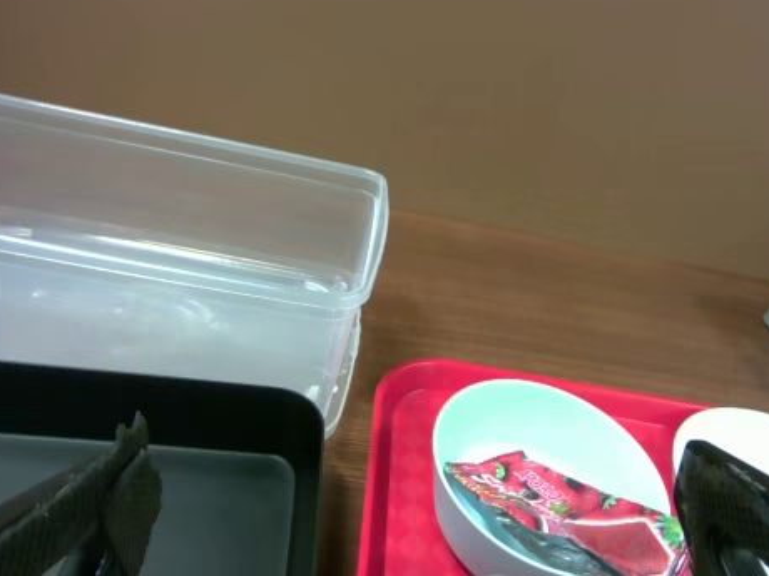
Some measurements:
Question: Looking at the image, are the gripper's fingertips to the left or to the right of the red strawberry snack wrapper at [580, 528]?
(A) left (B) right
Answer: A

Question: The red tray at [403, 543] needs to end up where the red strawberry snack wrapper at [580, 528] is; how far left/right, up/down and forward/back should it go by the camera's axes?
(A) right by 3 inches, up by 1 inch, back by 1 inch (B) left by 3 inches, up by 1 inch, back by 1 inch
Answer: A

